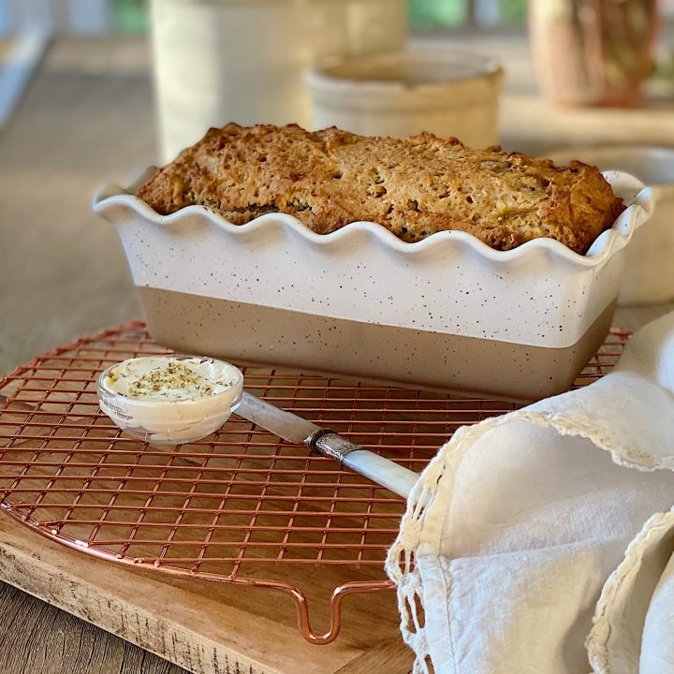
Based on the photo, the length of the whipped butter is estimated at 61 millimetres.
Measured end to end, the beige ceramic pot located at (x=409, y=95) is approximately 119 millimetres.
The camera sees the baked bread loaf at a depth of 773 millimetres.
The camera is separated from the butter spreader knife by 703 millimetres.
